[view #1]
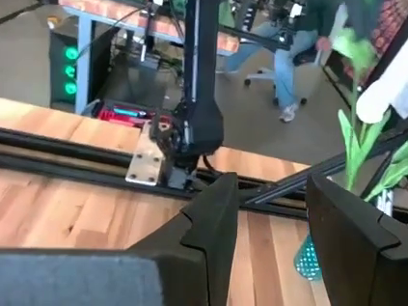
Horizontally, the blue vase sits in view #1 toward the right.
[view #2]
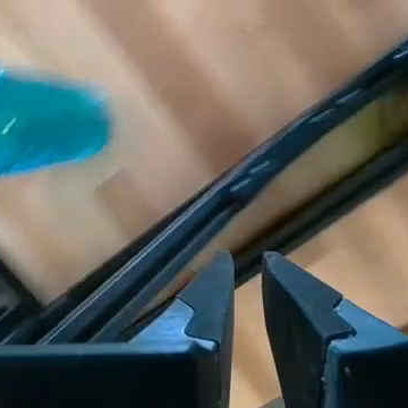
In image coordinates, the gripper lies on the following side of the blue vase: right.
